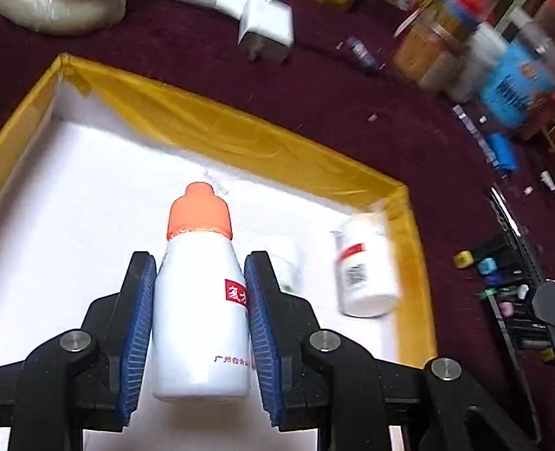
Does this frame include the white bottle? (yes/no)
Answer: Yes
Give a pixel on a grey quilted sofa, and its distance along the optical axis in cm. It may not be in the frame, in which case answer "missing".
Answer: missing
